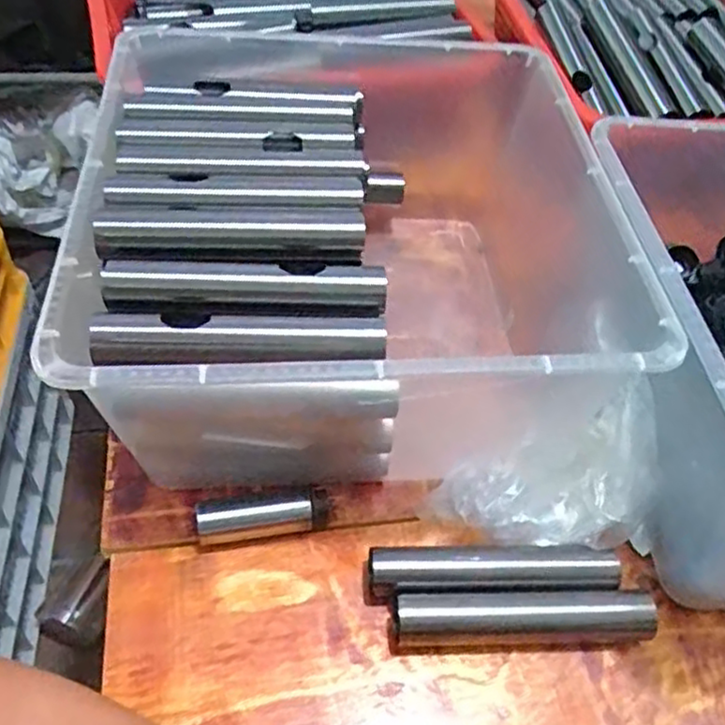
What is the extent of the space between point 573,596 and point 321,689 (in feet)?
0.470

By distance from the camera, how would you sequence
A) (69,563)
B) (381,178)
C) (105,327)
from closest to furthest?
(105,327)
(381,178)
(69,563)

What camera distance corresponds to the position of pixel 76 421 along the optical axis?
123.8 centimetres

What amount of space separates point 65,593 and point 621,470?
2.782ft

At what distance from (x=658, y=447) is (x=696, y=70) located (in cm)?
38.9

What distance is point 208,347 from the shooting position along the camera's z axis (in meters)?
0.335

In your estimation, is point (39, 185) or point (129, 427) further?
point (39, 185)

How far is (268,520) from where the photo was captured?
0.398 meters

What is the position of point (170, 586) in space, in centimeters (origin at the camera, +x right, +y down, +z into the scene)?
(-10.6, 12.4, 38.6)

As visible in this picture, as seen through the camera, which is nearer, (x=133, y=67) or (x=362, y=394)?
(x=362, y=394)

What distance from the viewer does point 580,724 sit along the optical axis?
360 mm

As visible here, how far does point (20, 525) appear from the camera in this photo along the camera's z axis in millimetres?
934

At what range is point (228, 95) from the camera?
0.452 metres

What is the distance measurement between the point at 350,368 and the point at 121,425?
4.88 inches

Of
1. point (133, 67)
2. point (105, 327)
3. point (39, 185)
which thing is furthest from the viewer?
point (39, 185)

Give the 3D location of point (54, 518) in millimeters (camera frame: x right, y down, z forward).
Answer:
(-469, 238, 1064)

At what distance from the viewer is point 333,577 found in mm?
396

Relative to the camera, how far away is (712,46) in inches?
23.54

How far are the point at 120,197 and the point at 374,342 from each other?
16.0 cm

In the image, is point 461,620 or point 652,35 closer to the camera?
point 461,620

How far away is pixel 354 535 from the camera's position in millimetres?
414

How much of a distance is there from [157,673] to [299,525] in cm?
10.5

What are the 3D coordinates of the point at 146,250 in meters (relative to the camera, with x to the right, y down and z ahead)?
(-0.110, -0.057, 0.356)
